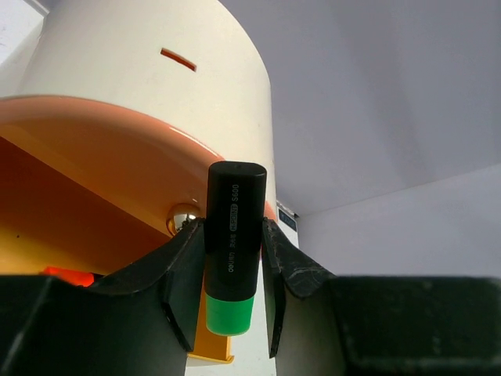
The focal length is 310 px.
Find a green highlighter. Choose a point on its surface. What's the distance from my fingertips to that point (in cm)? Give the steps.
Where the fingertips would meet: at (233, 225), depth ≈ 14.9 cm
Green highlighter: at (237, 183), depth ≈ 12.8 cm
Ahead = object depth - fingertip depth = 12.8 - 14.9 = -2.1 cm
Right of the fingertips ≈ 0.2 cm
Down from the fingertips ≈ -2.0 cm
Total distance = √(ahead² + right² + down²) = √((-2.1)² + 0.2² + (-2.0)²) = 2.9 cm
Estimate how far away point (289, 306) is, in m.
0.070
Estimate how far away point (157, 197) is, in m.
0.185
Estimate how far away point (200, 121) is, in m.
0.169
